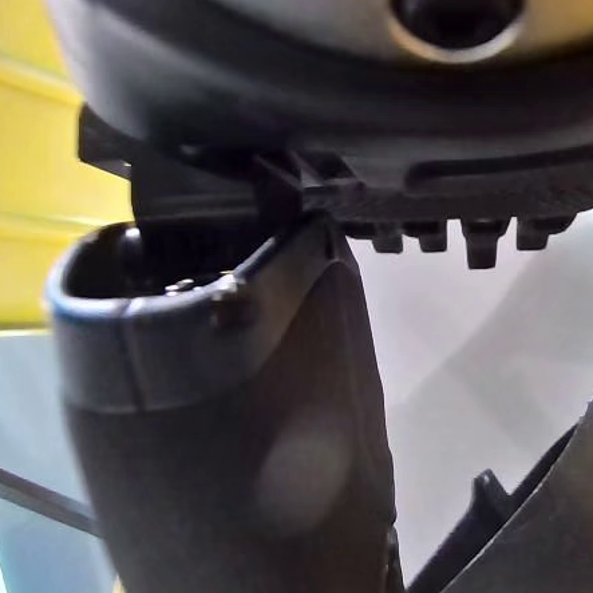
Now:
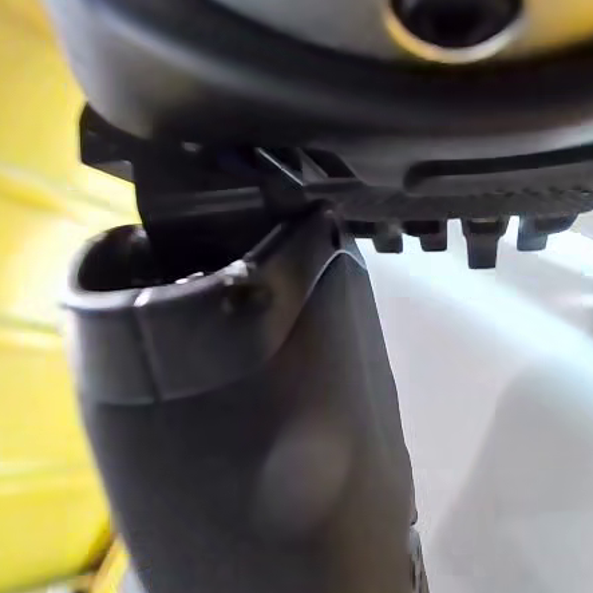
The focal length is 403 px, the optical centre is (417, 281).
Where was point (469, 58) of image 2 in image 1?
moved
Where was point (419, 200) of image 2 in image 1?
on the gripper
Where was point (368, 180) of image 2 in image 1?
on the gripper
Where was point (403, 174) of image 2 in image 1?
on the gripper
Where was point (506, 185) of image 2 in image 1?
on the gripper
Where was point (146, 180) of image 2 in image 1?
on the gripper
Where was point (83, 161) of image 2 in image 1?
on the gripper
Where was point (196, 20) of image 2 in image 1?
on the gripper
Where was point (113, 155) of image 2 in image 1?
on the gripper
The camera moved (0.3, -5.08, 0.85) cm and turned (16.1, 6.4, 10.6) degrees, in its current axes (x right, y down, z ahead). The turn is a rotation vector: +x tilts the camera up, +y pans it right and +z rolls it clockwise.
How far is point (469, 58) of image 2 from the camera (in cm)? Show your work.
Match in image 1: it moved, so can't triangulate
Depth by eye ≈ 5.1 cm
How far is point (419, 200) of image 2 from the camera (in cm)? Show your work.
Match in image 1: it moves with the camera, so can't triangulate
Depth by eye ≈ 7.3 cm
